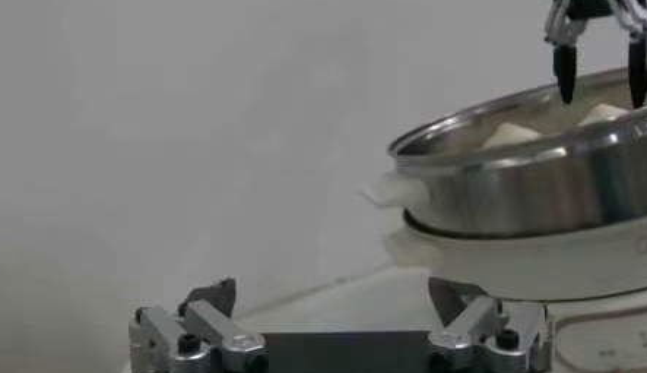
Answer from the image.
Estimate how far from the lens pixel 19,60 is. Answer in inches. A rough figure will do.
26in.
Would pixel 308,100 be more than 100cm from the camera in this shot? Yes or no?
No
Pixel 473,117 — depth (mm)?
About 578mm from the camera.
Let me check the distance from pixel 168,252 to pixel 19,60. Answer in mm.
~345mm
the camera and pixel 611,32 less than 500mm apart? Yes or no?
No
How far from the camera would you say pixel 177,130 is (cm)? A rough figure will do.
About 70cm from the camera.
